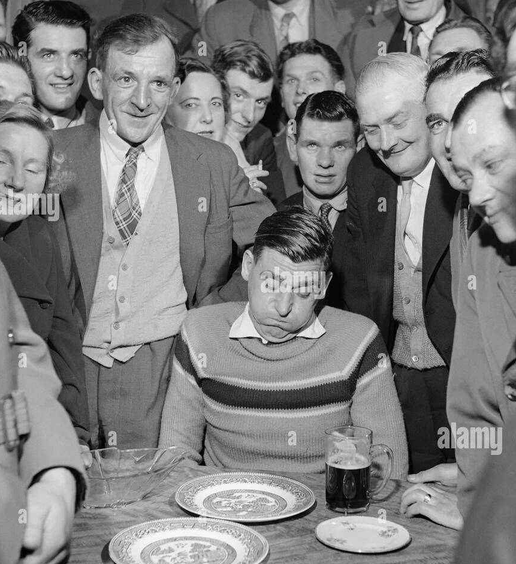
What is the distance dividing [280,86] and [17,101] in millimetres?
1586

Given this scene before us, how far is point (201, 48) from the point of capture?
147 inches

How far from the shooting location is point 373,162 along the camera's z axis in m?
2.75

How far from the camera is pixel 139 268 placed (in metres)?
2.67

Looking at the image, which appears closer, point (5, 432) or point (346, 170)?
point (5, 432)

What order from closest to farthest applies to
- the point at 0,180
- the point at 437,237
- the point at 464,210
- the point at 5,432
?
the point at 5,432
the point at 0,180
the point at 464,210
the point at 437,237

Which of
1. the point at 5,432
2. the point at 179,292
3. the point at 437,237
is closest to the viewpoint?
the point at 5,432

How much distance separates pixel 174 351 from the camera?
2.53 metres

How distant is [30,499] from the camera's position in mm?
1217

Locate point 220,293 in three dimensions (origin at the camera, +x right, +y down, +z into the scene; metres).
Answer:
(-0.13, 0.04, 2.82)

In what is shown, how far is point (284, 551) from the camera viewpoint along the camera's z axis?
5.37 ft

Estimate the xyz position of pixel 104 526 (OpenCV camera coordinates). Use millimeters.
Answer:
(-325, 518, 1785)

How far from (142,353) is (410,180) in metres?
1.01

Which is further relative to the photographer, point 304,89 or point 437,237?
point 304,89

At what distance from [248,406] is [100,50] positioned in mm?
1213

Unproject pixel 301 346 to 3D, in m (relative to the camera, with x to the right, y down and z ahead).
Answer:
(0.12, 0.18, 2.40)

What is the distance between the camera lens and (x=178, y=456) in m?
2.11

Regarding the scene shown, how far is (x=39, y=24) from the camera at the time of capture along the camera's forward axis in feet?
9.64

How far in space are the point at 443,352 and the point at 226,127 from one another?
1403mm

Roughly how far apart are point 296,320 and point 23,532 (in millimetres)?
1258

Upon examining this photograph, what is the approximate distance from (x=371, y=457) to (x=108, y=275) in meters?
1.15

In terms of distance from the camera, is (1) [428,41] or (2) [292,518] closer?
(2) [292,518]

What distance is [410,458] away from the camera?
2.60 metres
